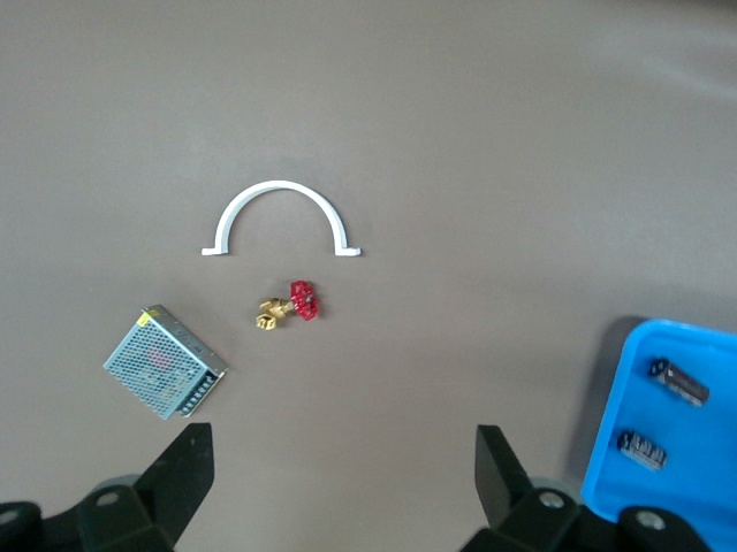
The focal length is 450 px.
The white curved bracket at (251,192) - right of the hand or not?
no
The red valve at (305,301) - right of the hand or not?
no
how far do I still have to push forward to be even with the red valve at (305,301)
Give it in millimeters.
About 379 millimeters, forward only.
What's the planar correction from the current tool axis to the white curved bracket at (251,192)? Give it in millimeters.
To center the white curved bracket at (251,192) on the tool axis, the gripper moves 139 millimeters left and 137 millimeters up.
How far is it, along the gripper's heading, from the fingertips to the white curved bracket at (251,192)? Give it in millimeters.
The white curved bracket at (251,192) is 400 millimeters ahead.
